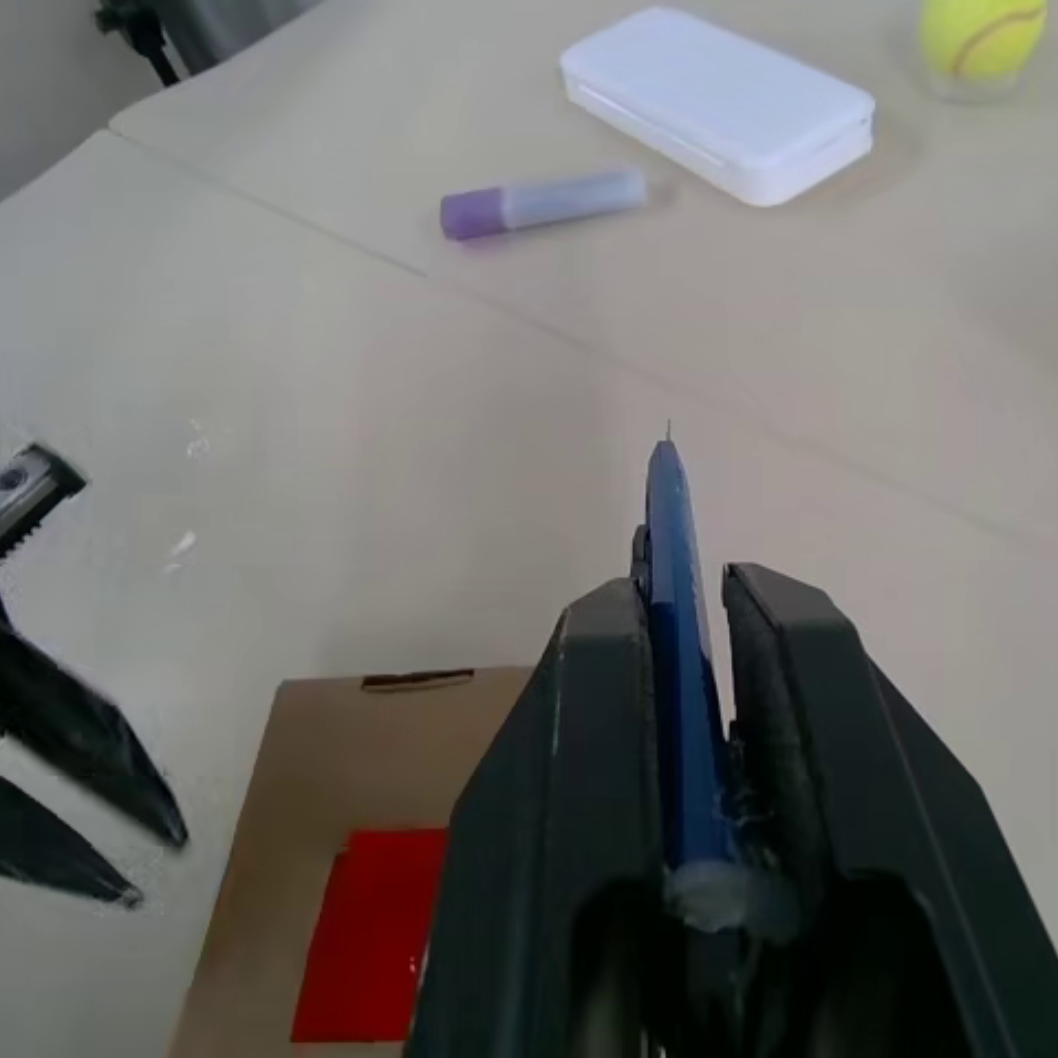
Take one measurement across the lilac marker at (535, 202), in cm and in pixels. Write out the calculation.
Physical size ≈ 10.9 cm
Opposite edges: (440, 220), (644, 183)
Apparent size = √((644 - 440)² + (220 - 183)²) = 207 px
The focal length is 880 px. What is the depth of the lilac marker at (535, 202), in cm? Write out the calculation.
Depth = focal length × physical size / apparent size = 880 × 10.9 / 207 = 46.3 cm
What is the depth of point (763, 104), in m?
0.458
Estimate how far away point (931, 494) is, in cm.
32.4
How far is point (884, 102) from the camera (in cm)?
47.9
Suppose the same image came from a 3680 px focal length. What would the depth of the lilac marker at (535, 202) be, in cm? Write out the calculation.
Depth = focal length × physical size / apparent size = 3680 × 10.9 / 207 = 193.8 cm
